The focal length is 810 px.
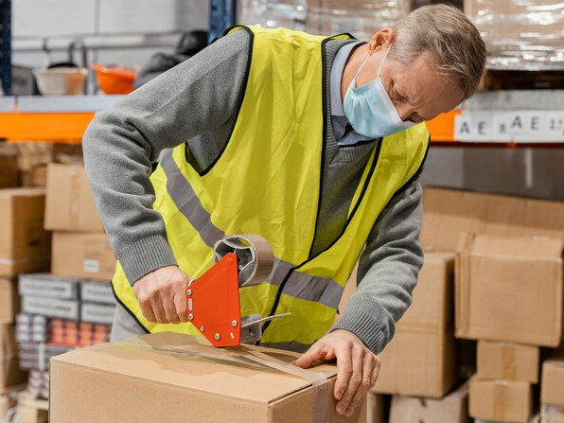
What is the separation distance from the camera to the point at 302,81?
5.13 ft

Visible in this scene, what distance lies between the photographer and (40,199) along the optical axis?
3.57 meters

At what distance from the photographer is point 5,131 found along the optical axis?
11.0 feet

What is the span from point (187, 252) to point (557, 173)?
2.56 metres

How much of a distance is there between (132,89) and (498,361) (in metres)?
1.87

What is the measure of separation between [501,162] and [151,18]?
2.46 meters

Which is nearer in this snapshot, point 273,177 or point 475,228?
point 273,177

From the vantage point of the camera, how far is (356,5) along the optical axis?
2.79 meters

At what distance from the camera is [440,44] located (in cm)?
138

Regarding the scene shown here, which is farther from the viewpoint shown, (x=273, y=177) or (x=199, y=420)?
(x=273, y=177)

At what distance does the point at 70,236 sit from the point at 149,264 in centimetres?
223

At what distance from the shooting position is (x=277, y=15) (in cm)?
282

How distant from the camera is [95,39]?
5.21 meters

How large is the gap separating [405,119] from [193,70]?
0.41m

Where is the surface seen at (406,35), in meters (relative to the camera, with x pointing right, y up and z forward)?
(0.22, 0.31, 1.44)

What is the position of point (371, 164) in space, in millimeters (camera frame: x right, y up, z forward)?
(179, 94, 1626)

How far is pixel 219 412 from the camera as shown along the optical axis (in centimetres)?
118

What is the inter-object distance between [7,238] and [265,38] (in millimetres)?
2249

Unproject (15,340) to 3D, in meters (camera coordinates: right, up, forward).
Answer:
(-1.17, -0.57, 3.58)

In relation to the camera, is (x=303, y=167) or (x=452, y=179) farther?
(x=452, y=179)

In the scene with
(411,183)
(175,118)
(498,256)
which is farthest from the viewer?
(498,256)

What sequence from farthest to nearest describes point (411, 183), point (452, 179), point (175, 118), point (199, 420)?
point (452, 179) > point (411, 183) > point (175, 118) > point (199, 420)

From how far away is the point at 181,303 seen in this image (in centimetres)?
131
